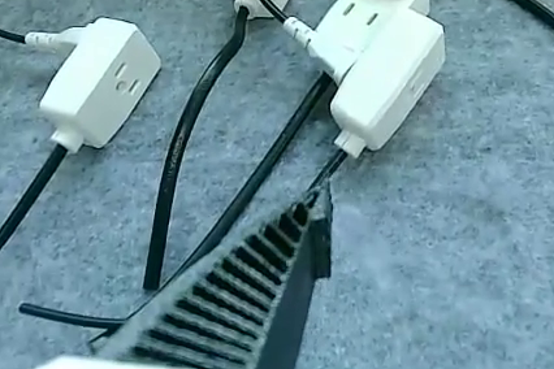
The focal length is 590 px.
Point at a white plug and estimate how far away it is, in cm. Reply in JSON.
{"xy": [95, 91], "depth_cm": 22.6}
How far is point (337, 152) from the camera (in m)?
0.212
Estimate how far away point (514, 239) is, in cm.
19.3
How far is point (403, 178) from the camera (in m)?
0.212
